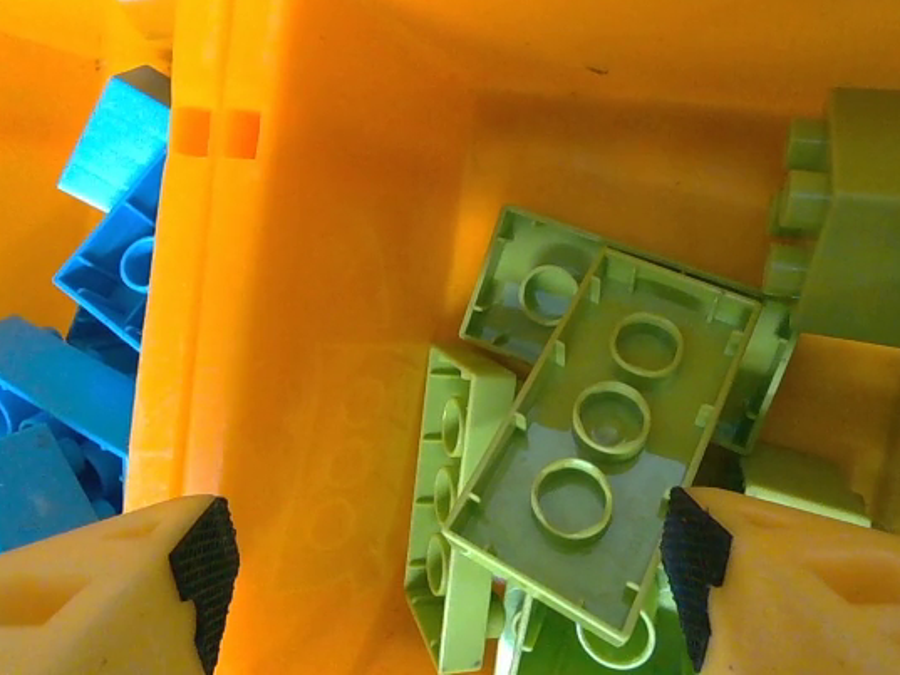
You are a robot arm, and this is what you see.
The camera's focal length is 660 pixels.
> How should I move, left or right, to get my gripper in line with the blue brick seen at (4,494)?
left
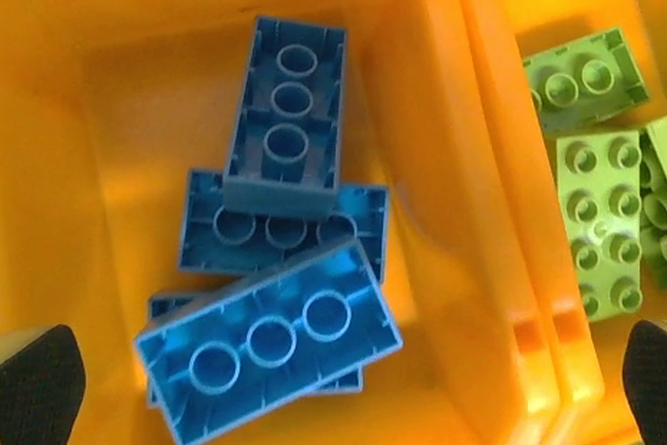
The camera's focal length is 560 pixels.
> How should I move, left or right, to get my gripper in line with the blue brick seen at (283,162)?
left
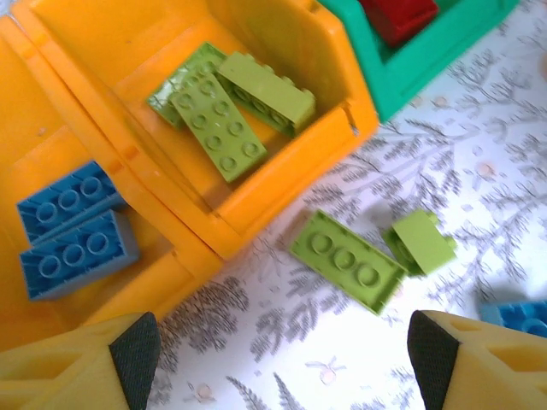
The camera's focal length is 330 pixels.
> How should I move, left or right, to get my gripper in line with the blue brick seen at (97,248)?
left
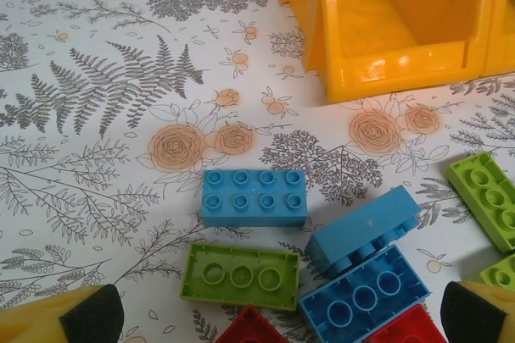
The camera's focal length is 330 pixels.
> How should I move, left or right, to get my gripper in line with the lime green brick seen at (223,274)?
left
